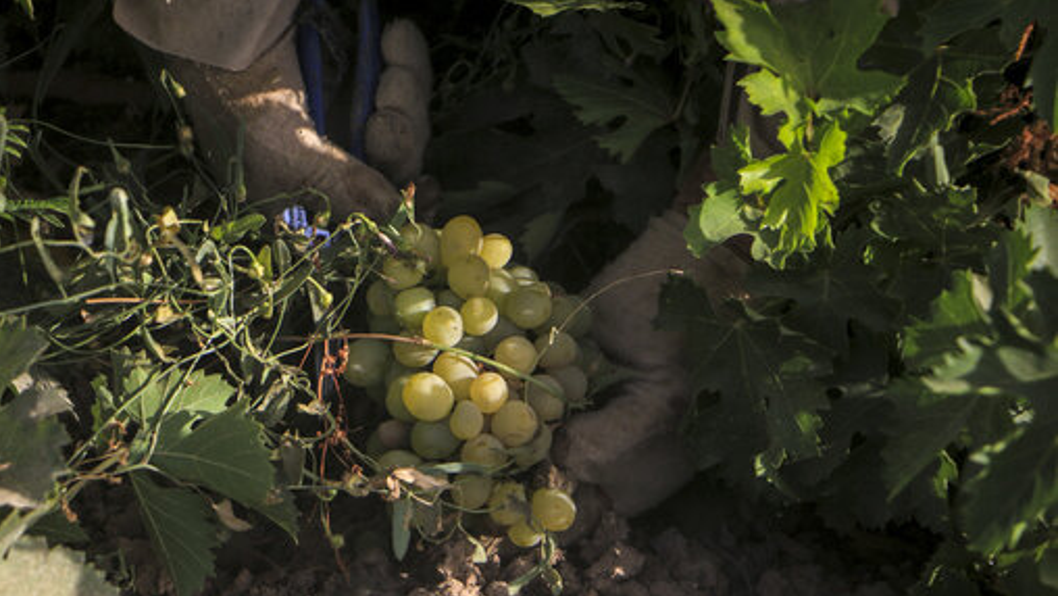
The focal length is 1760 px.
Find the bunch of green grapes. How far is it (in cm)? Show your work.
Location: (473, 369)
Edges: (427, 228), (527, 544)
Size in the image = √((527 − 427)² + (544 − 228)²) = 331 px
Actual size ≈ 16.4 cm
Depth = focal length × actual size ÷ size in the image = 1760 × 16.4 ÷ 331 = 87.2 cm
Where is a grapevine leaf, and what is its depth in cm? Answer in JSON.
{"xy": [5, 559], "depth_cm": 73.1}
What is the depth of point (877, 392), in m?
0.844
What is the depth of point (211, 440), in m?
0.814
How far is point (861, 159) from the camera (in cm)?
85.0
